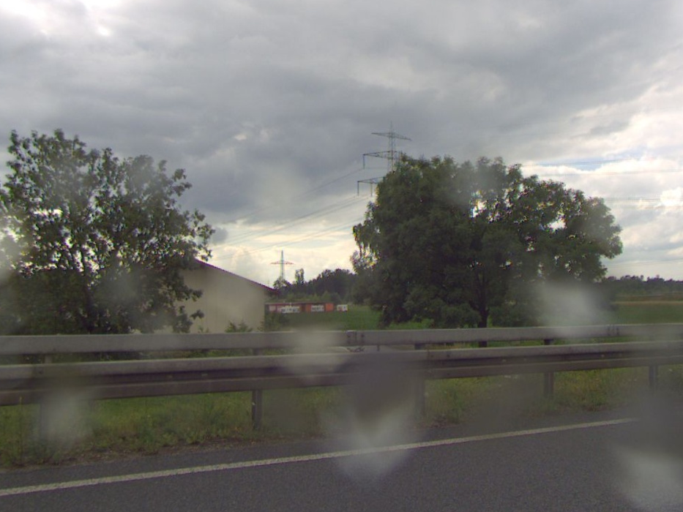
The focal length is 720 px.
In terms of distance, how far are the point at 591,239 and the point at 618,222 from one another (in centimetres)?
288

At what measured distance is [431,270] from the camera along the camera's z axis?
34706 millimetres

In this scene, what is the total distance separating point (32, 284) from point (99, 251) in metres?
3.53

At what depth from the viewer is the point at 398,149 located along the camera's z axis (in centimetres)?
3681

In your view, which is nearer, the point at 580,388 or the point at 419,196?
the point at 580,388

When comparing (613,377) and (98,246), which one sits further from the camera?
(98,246)

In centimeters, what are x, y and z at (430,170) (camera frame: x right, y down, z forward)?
(419, -390, 3465)

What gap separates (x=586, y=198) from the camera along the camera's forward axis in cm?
3687

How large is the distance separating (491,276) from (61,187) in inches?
837

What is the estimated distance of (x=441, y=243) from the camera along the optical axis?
1306 inches

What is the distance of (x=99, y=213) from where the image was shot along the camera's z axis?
2855 centimetres

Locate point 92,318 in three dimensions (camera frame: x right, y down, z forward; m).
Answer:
(-10.44, 2.51, 29.72)

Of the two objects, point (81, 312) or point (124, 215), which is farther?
point (81, 312)

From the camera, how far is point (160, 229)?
26838 millimetres

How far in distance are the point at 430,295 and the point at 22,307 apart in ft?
57.2

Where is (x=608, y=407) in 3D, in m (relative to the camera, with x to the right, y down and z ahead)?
(2.94, 1.61, 8.06)

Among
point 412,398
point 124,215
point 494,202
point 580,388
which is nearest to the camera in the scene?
point 412,398

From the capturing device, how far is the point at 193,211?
26.0 m

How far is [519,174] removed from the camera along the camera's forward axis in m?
36.3

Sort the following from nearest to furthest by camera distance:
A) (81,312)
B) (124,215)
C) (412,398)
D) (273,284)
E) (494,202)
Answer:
1. (412,398)
2. (124,215)
3. (81,312)
4. (494,202)
5. (273,284)

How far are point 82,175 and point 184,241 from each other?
619 centimetres

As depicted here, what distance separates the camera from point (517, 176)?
36.4 metres

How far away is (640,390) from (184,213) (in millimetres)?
18804
